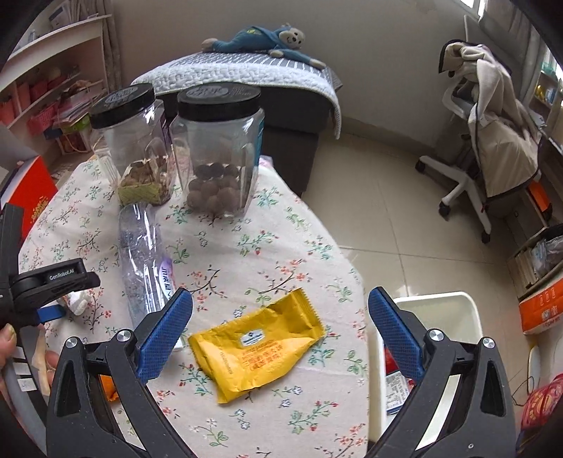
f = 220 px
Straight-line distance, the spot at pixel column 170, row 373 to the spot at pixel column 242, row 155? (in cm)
It comes to 24.5 centimeters.
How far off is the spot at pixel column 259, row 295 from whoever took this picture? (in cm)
Close to 23.2 centimeters.
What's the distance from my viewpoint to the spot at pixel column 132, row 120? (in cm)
The spot at pixel column 132, row 120 sits about 17.9 centimeters away.
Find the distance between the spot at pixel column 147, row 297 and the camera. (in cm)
It's roughly 16.2 centimeters from the lens.
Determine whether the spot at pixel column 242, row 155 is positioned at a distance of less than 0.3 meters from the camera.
Yes.
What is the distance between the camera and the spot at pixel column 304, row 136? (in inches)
Roughly 19.8 inches.
